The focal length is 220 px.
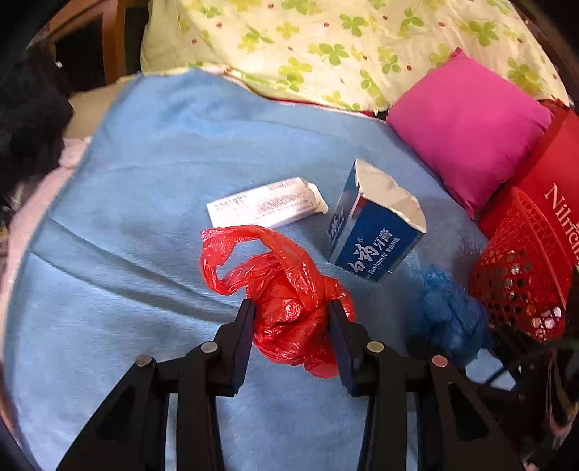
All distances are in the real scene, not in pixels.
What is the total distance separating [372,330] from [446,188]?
35.4 centimetres

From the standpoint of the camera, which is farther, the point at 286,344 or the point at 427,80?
the point at 427,80

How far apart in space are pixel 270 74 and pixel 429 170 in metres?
0.485

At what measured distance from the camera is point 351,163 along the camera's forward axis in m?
0.311

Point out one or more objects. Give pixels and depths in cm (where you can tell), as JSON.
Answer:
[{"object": "flat white printed carton", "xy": [264, 207], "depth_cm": 21.0}, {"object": "clover-patterned quilt", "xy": [344, 44]}, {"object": "torn-open blue cardboard toothpaste box", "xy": [373, 232], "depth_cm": 15.6}, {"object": "crumpled red plastic bag", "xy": [293, 308], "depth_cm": 11.1}, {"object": "pink cushion", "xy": [470, 127]}, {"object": "blue blanket", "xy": [145, 181], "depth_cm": 23.6}]

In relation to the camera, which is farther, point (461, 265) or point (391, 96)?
point (391, 96)

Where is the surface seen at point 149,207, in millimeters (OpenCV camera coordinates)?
(-159, -47, 215)

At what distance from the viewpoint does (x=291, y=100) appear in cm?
50.1

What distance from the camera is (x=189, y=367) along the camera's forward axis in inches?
2.48

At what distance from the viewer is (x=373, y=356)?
7.0 centimetres

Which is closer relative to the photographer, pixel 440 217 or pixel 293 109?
pixel 440 217

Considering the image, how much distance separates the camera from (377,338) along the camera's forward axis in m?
0.172

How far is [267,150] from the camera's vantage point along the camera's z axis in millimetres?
305

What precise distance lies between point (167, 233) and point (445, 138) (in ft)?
1.609

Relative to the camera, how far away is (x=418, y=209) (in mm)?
145

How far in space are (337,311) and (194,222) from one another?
174 mm

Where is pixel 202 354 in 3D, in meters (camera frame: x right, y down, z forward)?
(-0.032, 0.039, 0.070)

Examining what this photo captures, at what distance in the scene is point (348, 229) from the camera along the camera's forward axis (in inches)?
6.54
